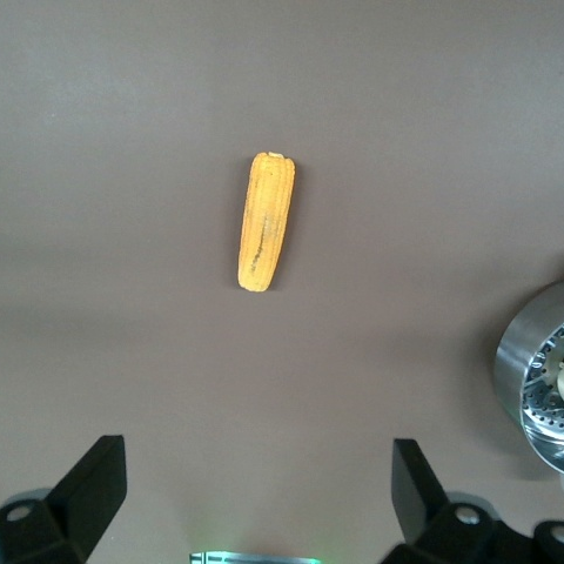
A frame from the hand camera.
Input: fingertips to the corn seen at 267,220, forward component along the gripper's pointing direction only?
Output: 34.1 centimeters
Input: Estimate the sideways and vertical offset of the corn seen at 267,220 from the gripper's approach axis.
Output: left: 1.4 centimeters / up: 9.0 centimeters
